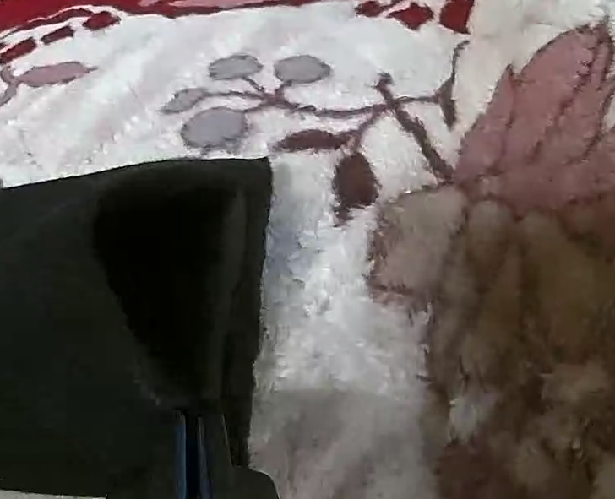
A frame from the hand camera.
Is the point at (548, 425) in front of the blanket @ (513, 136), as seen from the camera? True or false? true
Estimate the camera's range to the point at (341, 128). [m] 0.207 metres
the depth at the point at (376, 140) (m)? 0.203 metres
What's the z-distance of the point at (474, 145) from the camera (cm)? 19.9 centimetres
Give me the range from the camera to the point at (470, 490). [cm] 12.5 centimetres
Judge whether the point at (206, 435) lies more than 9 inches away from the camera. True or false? false
